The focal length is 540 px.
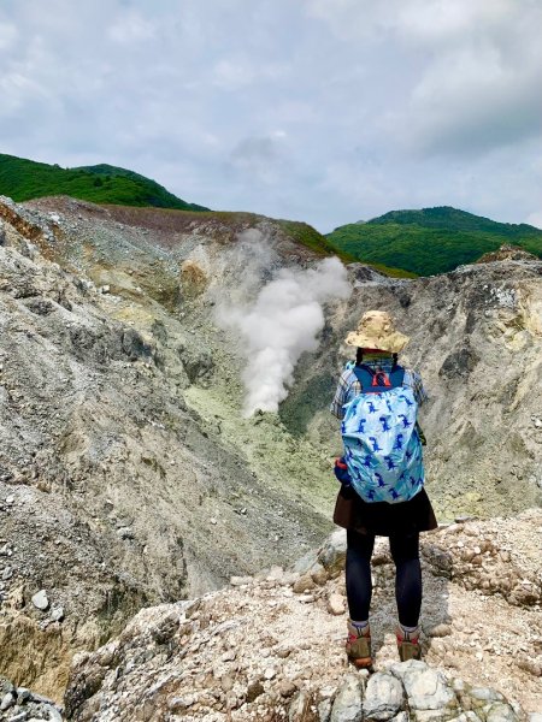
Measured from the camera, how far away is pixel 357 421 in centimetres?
448

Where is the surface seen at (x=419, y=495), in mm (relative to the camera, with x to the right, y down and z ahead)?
(1299, 1173, 4691)

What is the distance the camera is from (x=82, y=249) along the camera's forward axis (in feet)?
107

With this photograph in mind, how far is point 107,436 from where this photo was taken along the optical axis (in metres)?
14.1

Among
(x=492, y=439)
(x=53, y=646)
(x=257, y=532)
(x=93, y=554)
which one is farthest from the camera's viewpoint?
(x=492, y=439)

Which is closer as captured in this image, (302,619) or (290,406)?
(302,619)

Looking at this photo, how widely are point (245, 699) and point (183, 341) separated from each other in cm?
2480

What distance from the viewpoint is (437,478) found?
67.5 feet

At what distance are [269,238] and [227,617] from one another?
32061 millimetres

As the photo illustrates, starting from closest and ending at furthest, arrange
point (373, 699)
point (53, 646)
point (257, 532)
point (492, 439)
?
point (373, 699)
point (53, 646)
point (257, 532)
point (492, 439)

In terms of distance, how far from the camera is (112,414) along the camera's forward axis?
15094mm

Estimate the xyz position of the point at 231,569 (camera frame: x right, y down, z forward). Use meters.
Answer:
(-0.96, 5.10, 13.12)

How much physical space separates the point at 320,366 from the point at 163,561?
57.6 feet

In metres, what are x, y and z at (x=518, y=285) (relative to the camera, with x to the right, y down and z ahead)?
(10.45, -3.18, 22.67)

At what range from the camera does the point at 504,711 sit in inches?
158

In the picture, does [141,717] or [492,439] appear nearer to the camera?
[141,717]

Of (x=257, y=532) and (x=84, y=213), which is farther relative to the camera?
(x=84, y=213)

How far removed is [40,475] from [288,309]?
2067cm

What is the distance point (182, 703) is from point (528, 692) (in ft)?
9.66

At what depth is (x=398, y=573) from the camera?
4691 millimetres

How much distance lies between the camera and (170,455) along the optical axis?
51.8 feet

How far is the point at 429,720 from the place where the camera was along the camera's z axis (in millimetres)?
3998

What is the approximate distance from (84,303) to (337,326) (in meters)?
13.4
